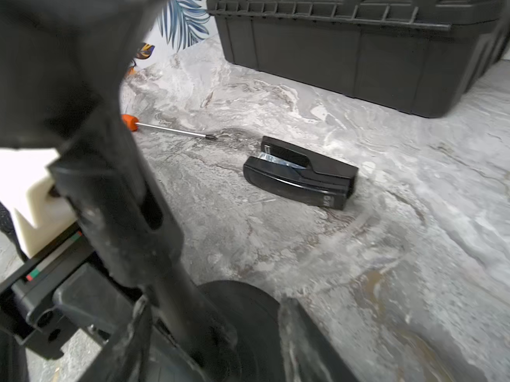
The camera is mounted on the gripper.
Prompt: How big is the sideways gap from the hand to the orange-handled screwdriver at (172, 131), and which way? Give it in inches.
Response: Approximately 3 inches to the left.

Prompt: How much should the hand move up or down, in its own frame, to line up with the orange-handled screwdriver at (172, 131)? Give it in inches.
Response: The gripper should go 2 inches down.

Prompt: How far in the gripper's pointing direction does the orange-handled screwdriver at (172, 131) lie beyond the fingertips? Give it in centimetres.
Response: About 32 centimetres along the axis.

